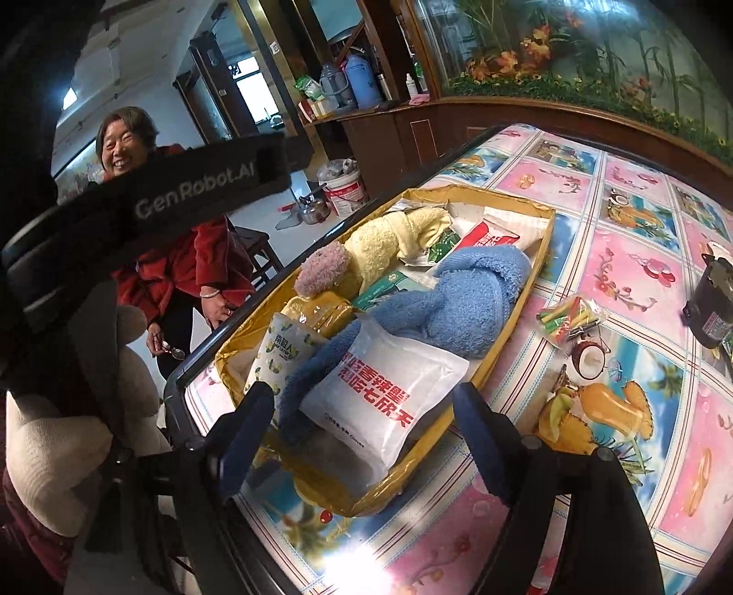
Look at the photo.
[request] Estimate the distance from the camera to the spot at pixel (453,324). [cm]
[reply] About 16.1 centimetres.
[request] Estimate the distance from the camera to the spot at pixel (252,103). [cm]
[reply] About 339.2 centimetres.
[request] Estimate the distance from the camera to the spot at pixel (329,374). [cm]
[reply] About 16.1 centimetres.
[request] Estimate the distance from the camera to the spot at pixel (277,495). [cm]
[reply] About 16.2 centimetres.
